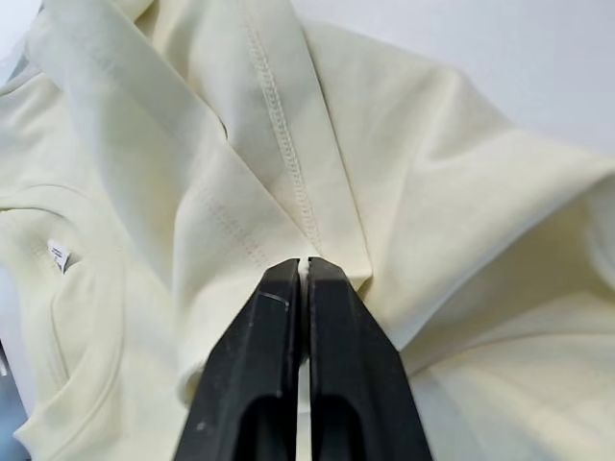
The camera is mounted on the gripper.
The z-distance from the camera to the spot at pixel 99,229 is 16.0 cm.
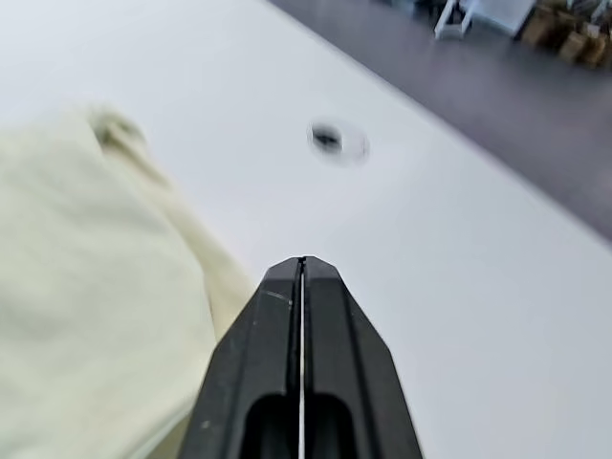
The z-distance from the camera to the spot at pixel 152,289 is 14.2 cm.
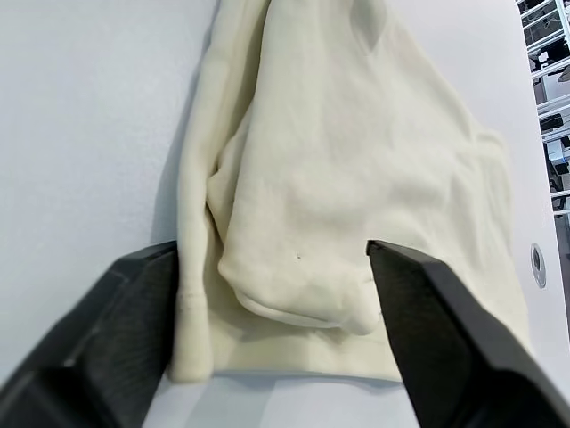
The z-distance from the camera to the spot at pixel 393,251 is 8.3 cm.
